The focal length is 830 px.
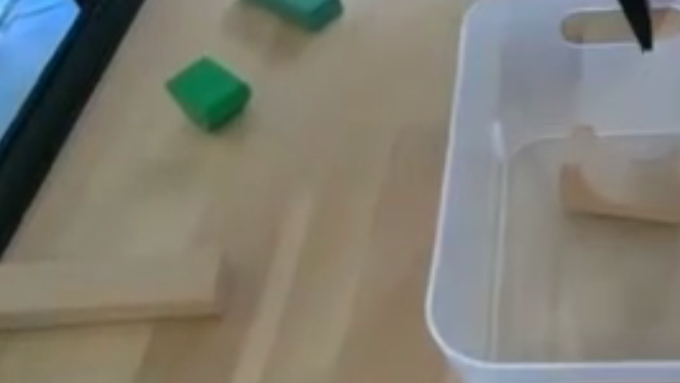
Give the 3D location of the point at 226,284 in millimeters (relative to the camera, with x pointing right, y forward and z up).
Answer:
(-52, 411, -45)

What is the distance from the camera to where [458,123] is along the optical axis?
336 millimetres

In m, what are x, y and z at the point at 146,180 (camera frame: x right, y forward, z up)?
(-0.100, 0.477, 0.004)

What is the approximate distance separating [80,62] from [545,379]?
0.386 metres

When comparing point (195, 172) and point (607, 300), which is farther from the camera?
point (195, 172)

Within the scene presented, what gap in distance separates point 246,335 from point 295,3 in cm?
23.0

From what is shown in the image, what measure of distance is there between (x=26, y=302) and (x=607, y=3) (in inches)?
11.89

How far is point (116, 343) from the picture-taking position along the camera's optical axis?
40.4 cm

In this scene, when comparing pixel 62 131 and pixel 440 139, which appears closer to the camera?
pixel 440 139

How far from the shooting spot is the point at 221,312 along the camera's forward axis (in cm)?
40.0

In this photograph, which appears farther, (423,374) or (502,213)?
(502,213)

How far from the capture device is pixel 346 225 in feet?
1.369

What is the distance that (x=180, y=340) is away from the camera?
1.298 ft

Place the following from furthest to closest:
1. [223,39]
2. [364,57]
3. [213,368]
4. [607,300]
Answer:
[223,39] > [364,57] > [213,368] > [607,300]

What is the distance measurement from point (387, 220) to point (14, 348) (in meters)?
0.184

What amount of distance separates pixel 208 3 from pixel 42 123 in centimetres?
13.6

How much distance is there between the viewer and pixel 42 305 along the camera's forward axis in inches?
16.43

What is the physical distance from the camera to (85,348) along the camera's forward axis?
0.406 m

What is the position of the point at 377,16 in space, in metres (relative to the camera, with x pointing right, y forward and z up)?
(0.026, 0.529, 0.106)

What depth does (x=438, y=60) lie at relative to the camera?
48.8 centimetres

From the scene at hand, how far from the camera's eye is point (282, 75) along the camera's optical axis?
0.511 metres

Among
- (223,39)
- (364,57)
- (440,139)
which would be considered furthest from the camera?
(223,39)

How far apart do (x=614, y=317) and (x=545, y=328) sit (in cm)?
3.0
